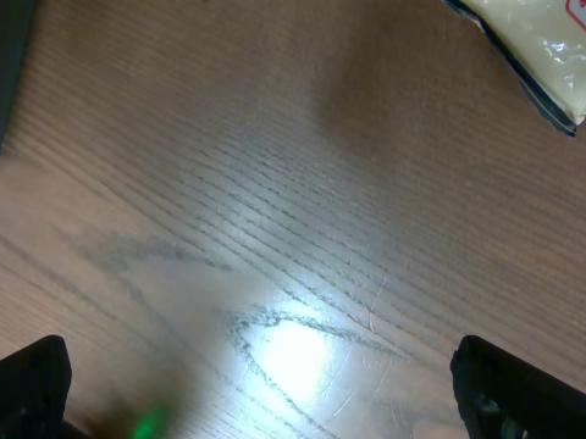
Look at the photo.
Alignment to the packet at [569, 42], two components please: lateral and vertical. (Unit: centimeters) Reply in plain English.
You'd go 10.5 centimeters right and 6.8 centimeters up.

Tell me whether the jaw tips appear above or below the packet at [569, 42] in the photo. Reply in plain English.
The jaw tips appear below the packet at [569, 42] in the photo.

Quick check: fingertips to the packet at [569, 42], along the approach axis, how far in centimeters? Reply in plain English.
I'd say 7.4 centimeters.

